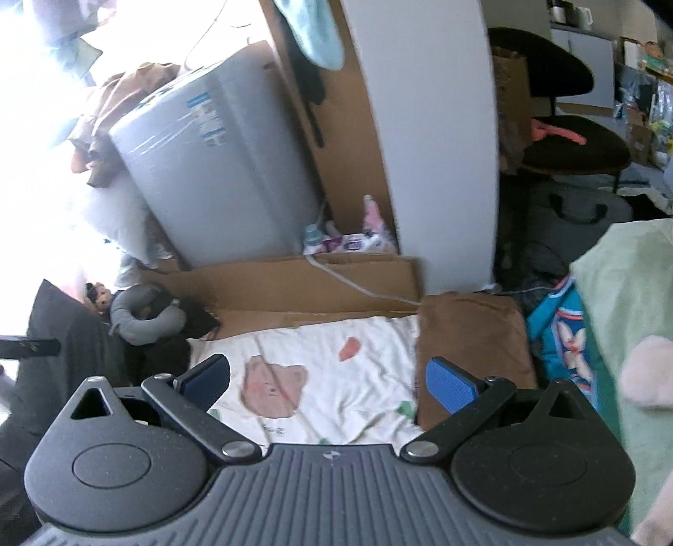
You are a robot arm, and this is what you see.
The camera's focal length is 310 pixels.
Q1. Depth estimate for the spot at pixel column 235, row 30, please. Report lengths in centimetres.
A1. ~74.5 centimetres

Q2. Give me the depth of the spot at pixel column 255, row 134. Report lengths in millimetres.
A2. ~738 millimetres

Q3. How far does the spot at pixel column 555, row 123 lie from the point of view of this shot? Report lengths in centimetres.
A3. ~73.6 centimetres

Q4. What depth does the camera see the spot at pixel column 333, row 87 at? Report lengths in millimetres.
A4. ~735 millimetres

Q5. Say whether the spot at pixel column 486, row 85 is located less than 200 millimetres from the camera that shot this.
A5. no

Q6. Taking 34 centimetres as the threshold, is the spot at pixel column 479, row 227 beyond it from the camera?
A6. yes

